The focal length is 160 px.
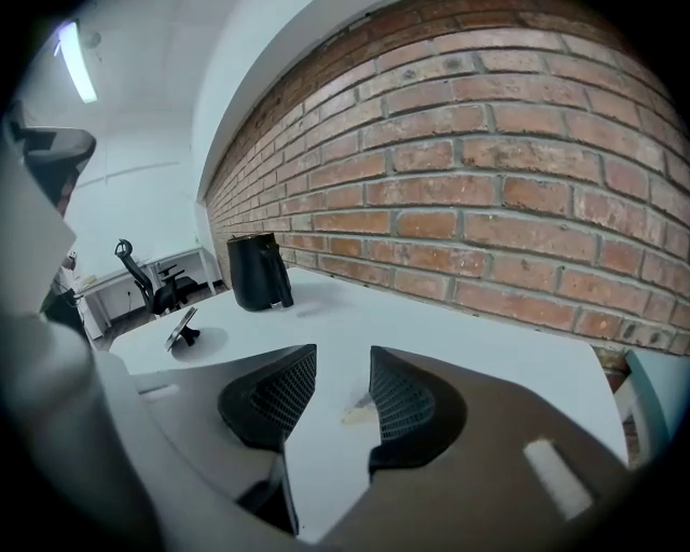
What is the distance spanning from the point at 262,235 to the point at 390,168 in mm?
272

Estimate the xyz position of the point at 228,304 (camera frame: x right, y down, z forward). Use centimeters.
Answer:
(-27.6, 8.2, 33.7)

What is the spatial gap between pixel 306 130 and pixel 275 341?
0.507m

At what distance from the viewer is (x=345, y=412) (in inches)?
5.11

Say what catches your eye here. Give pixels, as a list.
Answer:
- black office chair (146, 281)

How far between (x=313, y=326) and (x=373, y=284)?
0.567 feet

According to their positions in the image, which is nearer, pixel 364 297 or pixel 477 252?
pixel 477 252

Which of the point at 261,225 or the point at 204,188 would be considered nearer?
the point at 261,225

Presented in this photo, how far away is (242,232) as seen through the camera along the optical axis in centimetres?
90.3

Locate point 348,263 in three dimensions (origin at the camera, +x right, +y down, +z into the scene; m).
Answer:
(0.013, -0.017, 0.403)

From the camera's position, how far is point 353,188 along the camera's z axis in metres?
0.330

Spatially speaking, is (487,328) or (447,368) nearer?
(447,368)

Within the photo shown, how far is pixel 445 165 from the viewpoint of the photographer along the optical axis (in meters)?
0.205

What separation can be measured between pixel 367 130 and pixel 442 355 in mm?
407

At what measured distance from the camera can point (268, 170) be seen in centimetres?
52.7

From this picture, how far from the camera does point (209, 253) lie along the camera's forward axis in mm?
2094

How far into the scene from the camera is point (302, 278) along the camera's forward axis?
461 millimetres

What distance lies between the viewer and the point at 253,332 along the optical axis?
0.248 metres
